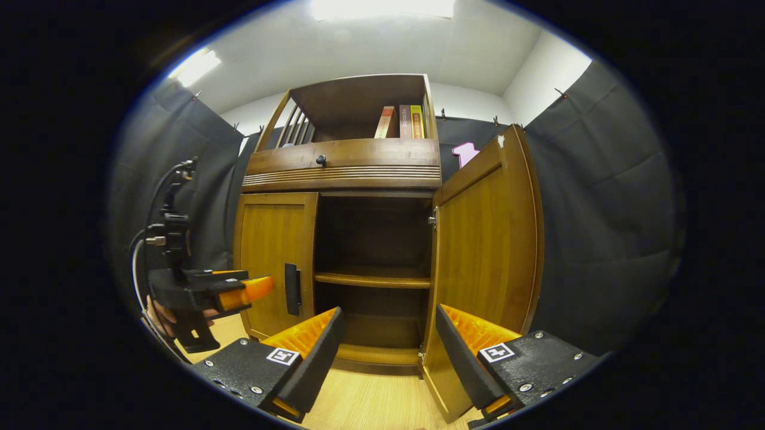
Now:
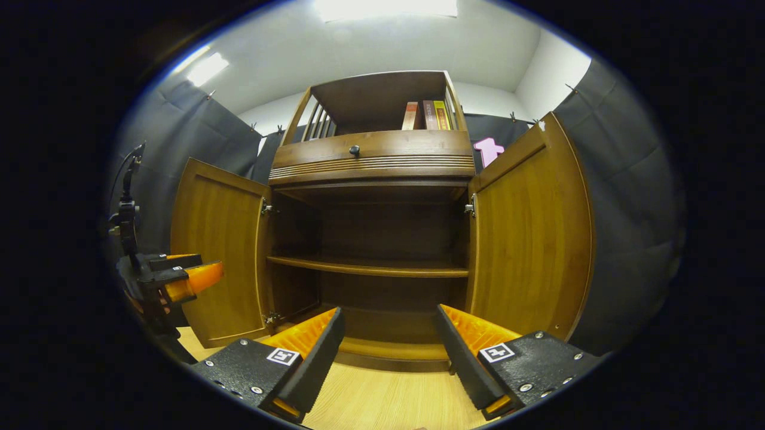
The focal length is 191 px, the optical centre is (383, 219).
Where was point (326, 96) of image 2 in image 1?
[305, 99]
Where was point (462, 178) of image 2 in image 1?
[427, 189]
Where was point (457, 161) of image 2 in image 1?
[423, 172]
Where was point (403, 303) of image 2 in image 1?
[375, 307]
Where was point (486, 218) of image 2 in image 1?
[445, 232]
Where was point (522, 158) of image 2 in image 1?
[480, 175]
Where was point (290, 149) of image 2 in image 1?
[263, 155]
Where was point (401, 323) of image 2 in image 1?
[374, 327]
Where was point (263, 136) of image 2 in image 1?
[245, 136]
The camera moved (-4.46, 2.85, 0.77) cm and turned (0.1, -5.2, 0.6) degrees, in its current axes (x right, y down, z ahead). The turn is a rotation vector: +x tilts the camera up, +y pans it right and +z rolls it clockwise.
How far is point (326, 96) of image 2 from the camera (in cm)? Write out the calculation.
Match in image 1: (305, 99)
Lens distortion: too large to triangulate
Estimated depth ≈ 70.3 cm
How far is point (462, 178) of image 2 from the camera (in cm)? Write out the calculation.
Match in image 1: (427, 189)
Lens distortion: too large to triangulate
Estimated depth ≈ 40.9 cm
